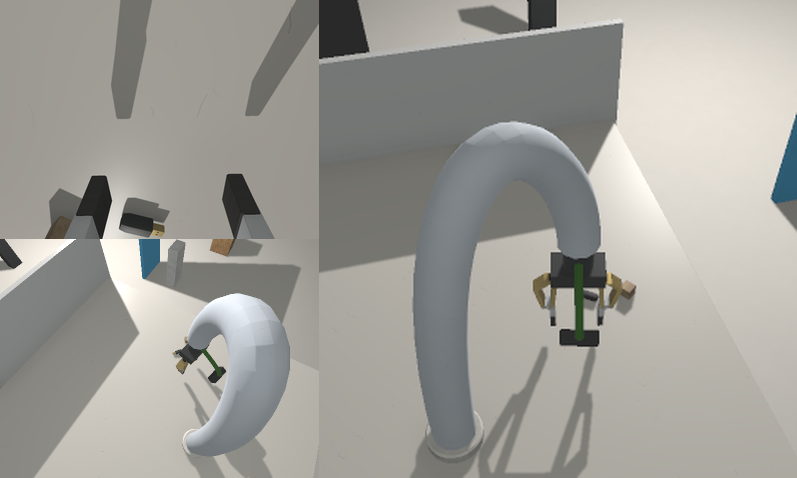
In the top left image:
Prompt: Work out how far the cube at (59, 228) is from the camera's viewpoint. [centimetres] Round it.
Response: 18 centimetres

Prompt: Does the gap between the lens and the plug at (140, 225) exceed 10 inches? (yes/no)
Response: no

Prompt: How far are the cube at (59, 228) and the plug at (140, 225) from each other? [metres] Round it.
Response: 0.07 metres

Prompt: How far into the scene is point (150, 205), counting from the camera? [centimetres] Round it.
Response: 18 centimetres

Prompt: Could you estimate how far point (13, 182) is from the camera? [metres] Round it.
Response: 0.16 metres

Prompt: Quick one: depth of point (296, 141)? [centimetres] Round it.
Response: 14 centimetres

